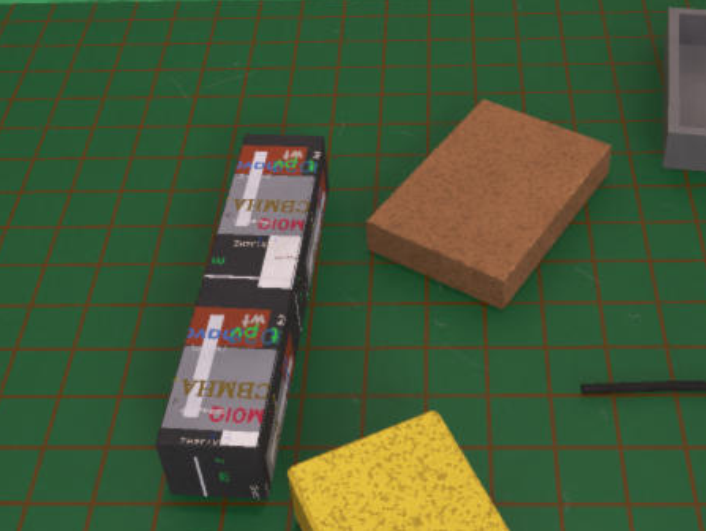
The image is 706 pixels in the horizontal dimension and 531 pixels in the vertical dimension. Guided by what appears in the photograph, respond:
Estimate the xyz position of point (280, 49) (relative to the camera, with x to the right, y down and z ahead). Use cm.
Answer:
(-4.8, -14.4, 74.6)

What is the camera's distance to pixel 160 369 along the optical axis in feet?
1.841

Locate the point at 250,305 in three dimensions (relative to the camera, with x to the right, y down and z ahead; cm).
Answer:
(-4.8, 1.9, 53.2)

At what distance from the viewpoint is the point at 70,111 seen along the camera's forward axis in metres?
0.712

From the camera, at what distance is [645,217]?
613 mm

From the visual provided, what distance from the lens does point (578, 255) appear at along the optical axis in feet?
1.957

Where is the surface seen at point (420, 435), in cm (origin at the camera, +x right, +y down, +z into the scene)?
(2.9, 7.1, 47.3)

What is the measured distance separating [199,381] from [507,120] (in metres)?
0.250

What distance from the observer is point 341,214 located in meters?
0.631

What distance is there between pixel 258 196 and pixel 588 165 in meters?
0.182

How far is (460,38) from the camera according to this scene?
0.743 metres

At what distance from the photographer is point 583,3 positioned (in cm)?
76.3

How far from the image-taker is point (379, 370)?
1.808 feet

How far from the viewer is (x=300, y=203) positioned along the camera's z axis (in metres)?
0.580
